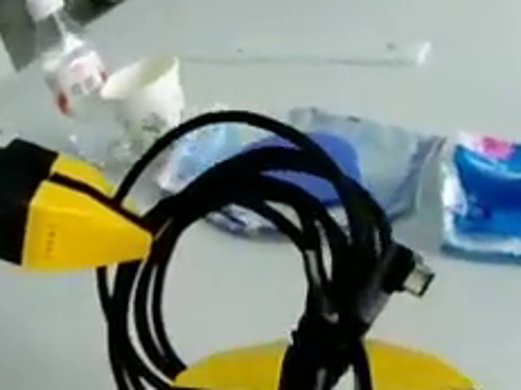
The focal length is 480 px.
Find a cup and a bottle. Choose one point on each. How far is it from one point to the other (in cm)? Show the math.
Cup: pixel (161, 111), depth ≈ 38.8 cm
Bottle: pixel (71, 66), depth ≈ 37.9 cm
Offset in the image plane ≈ 9.4 cm
Depth offset = 38.8 - 37.9 = 0.9 cm
Total distance = sqrt(offset in the image plane^2 + depth offset^2) = sqrt(9.4^2 + 0.9^2) = 9.4 cm
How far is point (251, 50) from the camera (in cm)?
59.4
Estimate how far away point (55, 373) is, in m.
0.244
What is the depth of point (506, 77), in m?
0.426
